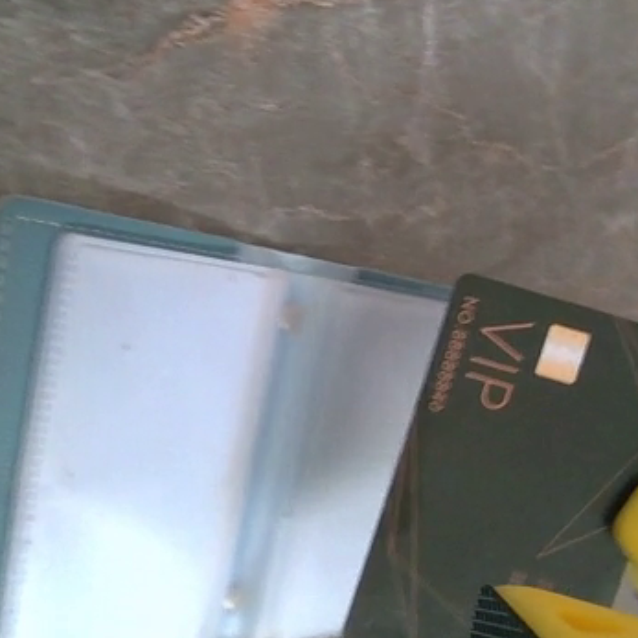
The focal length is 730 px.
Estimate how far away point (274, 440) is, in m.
0.171
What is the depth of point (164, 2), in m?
0.140
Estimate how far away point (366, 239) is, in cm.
19.3
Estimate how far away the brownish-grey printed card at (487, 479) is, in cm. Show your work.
True size ~ 4.6 cm
Edge pixels: (405, 453), (610, 520)
Size in pixels = sqrt((610 - 405)**2 + (520 - 453)**2) = 216 px
Depth = focal length * true size / size in pixels = 730 * 4.6 / 216 = 15.5 cm
